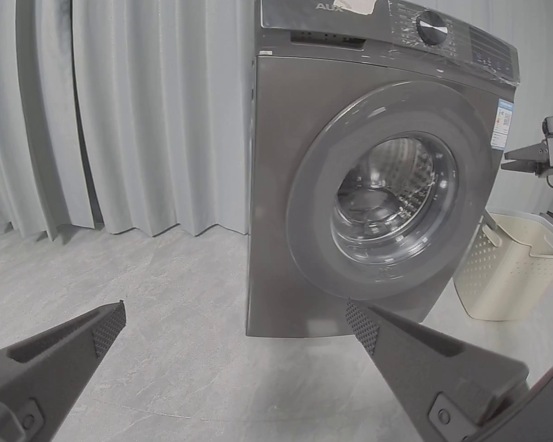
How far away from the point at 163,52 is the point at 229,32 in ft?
0.849

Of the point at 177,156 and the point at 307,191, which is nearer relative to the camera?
the point at 307,191

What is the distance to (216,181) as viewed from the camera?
3.260 ft

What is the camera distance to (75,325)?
0.064 meters

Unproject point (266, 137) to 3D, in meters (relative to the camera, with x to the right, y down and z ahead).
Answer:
(-0.013, -0.136, 0.371)

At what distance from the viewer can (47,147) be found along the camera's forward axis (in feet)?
2.248

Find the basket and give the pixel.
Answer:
[514, 266]

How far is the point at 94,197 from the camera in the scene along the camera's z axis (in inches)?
34.96

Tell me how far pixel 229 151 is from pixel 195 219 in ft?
1.139

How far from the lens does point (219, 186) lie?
3.298 feet

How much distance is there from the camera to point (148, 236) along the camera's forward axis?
102.3 cm

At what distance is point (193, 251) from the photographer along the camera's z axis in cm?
98.6

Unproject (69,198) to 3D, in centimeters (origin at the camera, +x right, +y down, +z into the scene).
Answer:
(-95.2, -7.7, 83.6)

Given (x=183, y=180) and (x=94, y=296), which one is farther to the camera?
(x=183, y=180)

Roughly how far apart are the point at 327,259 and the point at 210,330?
0.449 metres

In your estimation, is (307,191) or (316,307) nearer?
(307,191)

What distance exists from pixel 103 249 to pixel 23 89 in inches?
30.34

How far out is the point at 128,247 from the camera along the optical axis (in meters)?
0.935
